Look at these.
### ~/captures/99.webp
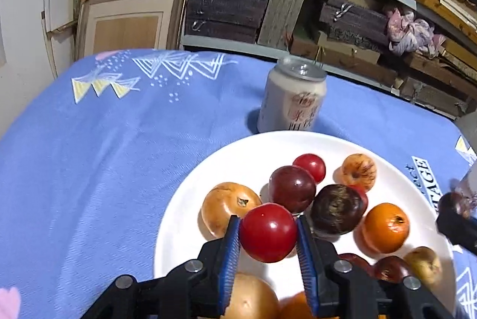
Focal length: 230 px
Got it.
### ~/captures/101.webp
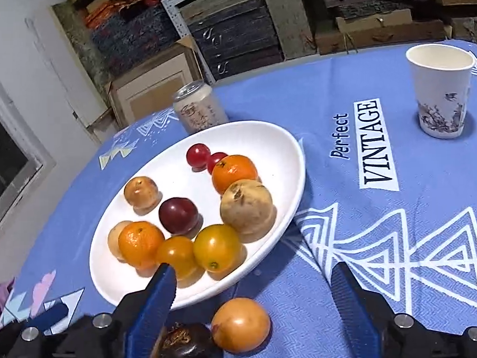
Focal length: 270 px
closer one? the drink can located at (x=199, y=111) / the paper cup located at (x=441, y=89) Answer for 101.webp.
It looks like the paper cup is nearer.
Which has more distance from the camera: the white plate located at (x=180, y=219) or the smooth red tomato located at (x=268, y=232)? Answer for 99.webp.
The white plate is the farther one.
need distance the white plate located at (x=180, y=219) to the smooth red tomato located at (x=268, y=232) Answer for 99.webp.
About 7.4 cm.
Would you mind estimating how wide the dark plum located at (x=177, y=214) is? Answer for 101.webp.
3.7 cm, roughly.
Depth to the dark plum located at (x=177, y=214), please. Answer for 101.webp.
Looks like 24.4 cm.
